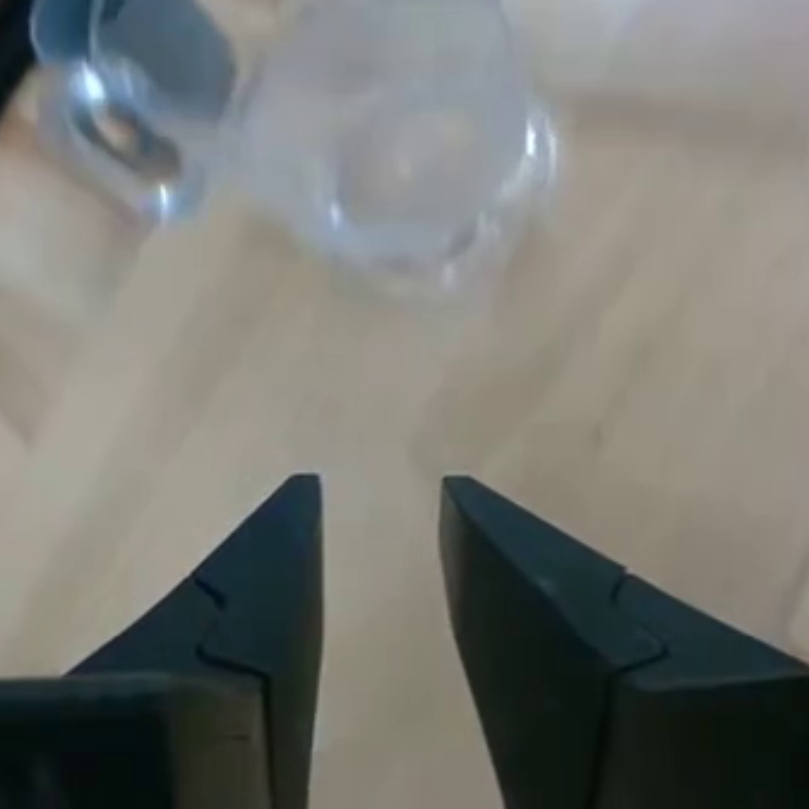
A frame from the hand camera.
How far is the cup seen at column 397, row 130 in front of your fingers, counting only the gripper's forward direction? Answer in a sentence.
The along-axis distance from the fingertips to the cup seen at column 397, row 130 works out to 12.8 cm.
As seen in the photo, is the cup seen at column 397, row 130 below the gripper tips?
No.
